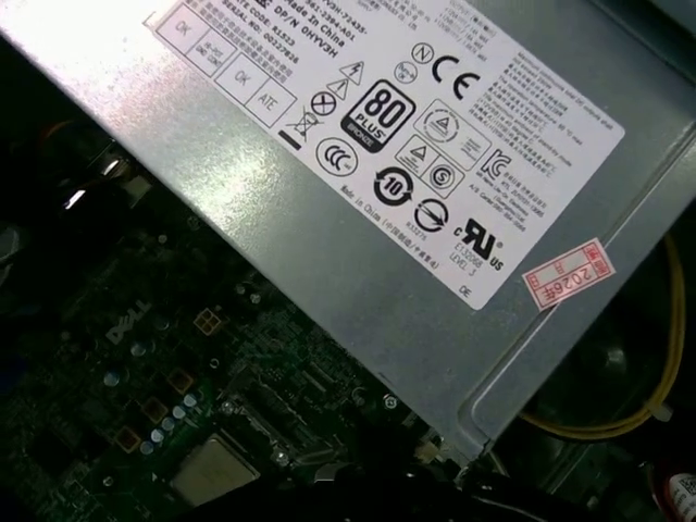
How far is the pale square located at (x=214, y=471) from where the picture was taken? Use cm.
I'd estimate 20.1 cm.
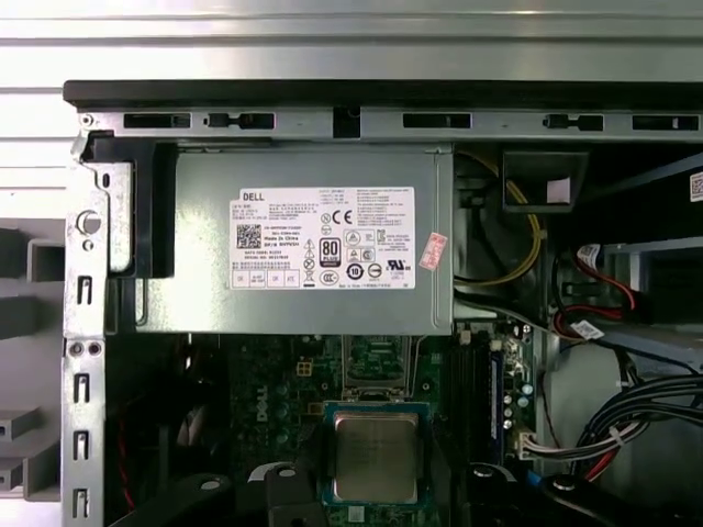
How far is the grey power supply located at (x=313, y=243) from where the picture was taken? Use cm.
I'd estimate 18.2 cm.
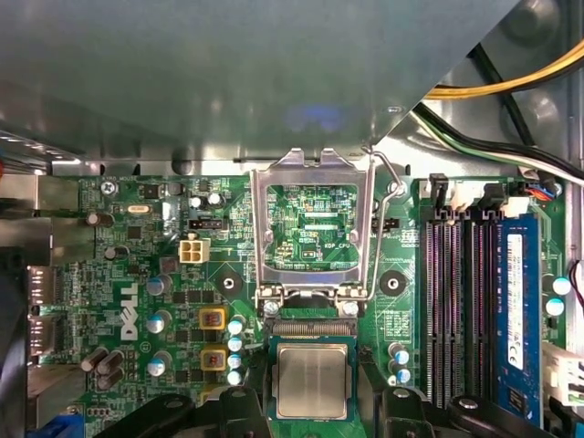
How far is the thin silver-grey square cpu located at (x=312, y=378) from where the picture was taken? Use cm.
I'd estimate 15.2 cm.
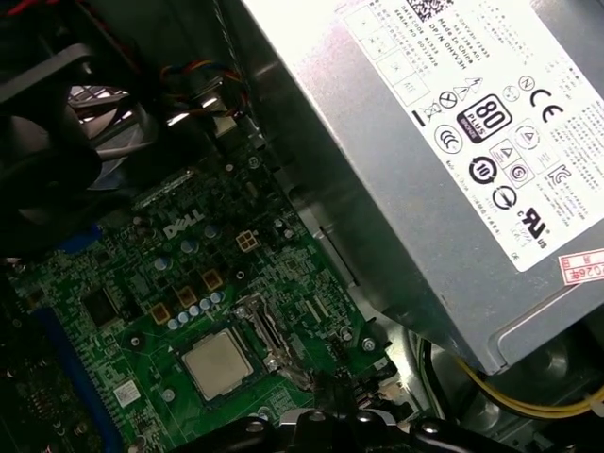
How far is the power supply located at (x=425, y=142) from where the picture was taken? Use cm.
I'd estimate 9.1 cm.
